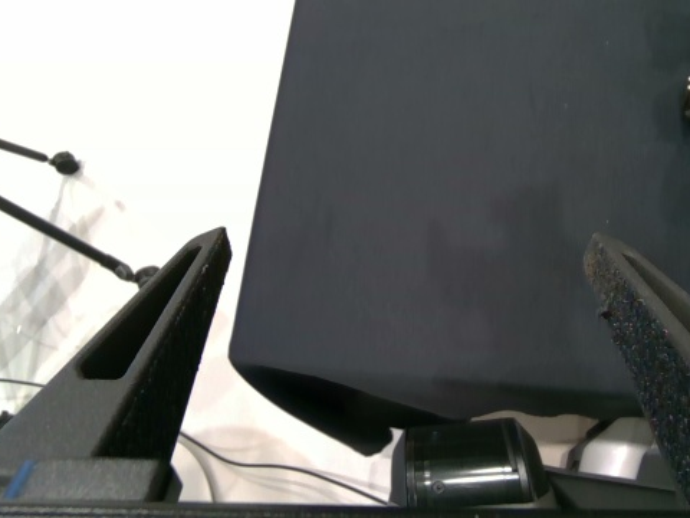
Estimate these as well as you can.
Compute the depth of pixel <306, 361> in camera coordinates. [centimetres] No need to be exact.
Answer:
It's about 44 centimetres away.
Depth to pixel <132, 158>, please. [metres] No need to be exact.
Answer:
Looks like 1.72 metres.
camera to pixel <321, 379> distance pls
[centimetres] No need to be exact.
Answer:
Close to 45 centimetres.
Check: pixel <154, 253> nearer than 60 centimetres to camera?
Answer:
no
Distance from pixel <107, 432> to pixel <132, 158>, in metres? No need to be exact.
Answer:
Approximately 1.84 metres.
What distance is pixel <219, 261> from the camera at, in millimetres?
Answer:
118 millimetres.
